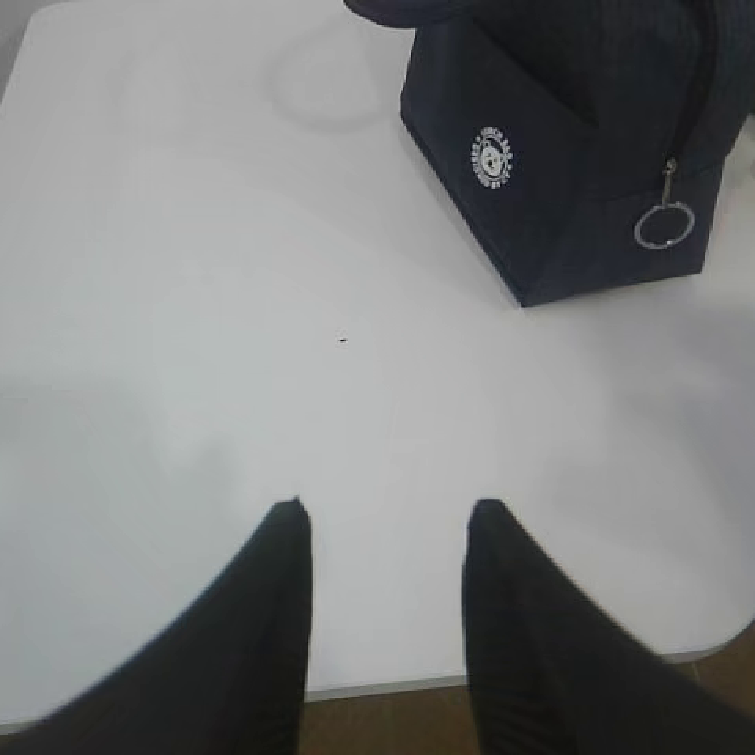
Straight-line range from the fingertips to the white round logo at (494, 158): 366 millimeters.
